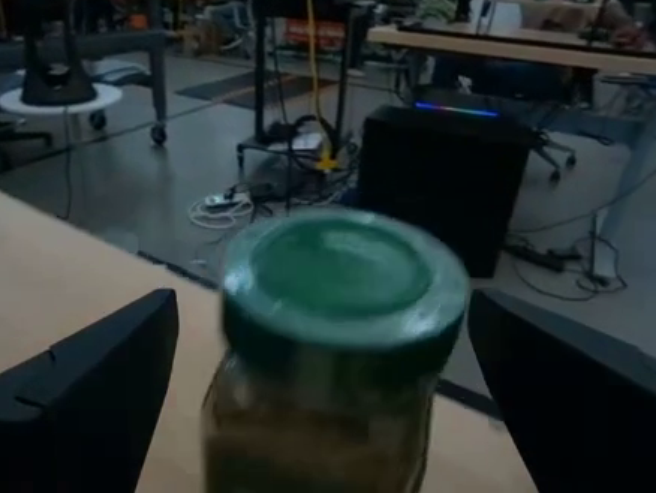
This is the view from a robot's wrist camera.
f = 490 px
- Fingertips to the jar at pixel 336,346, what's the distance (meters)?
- 0.039 meters
